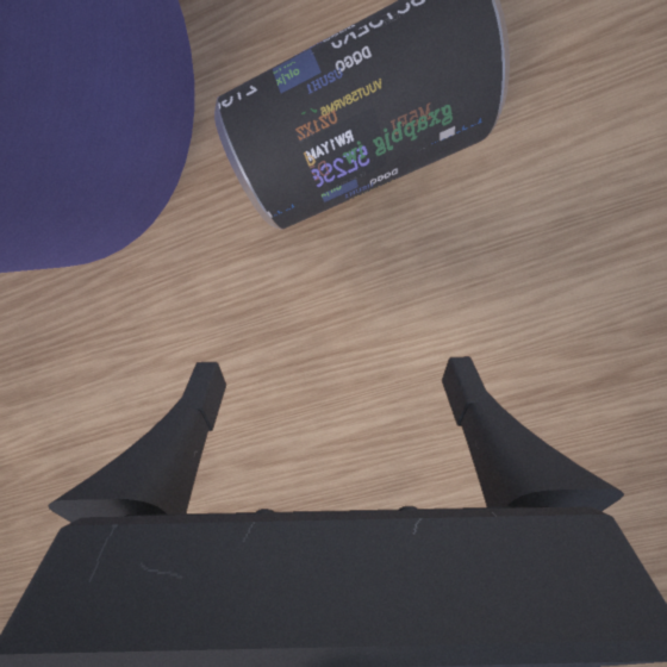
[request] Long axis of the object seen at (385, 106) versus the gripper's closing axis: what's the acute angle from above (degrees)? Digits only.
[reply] 21
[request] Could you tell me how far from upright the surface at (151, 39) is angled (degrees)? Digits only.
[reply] 0
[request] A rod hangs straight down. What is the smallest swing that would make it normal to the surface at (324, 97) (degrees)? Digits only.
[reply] 6
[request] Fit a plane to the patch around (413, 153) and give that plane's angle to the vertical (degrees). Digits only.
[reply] 31
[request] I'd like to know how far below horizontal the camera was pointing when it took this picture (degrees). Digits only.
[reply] 74
